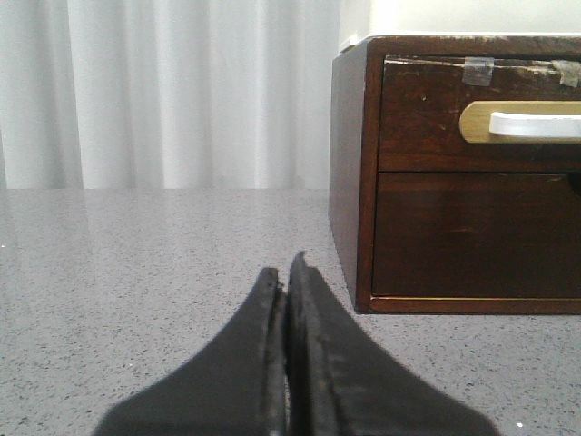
[request] Is the camera more than 80 centimetres away from the spot at 560,35? Write 1 for yes and 0 for no.
[reply] 0
[request] what is distance of the spot at 208,317 to the camera
Answer in a sentence.
[reply] From the viewpoint of this photo, the spot at 208,317 is 35.1 centimetres away.
[request] Say which is more distant from the camera: the drawer at 481,113 or the spot at 76,189. Answer in a sentence.
[reply] Comparing how far the drawer at 481,113 and the spot at 76,189 are from the camera, the farther is the spot at 76,189.
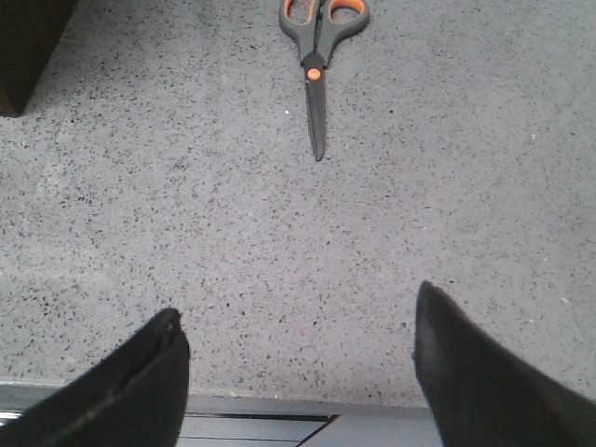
[request] Is the camera more than 90 centimetres away from the scissors at 318,57? Write 1 for yes and 0 for no.
[reply] 0
[request] what is distance of the spot at 446,73 to the camera
Answer in a sentence.
[reply] From the viewpoint of this photo, the spot at 446,73 is 39.5 centimetres away.
[request] Say which is more distant from the camera: the spot at 318,217 or the spot at 262,66. Answer in a sentence.
[reply] Comparing how far the spot at 318,217 and the spot at 262,66 are from the camera, the farther is the spot at 262,66.
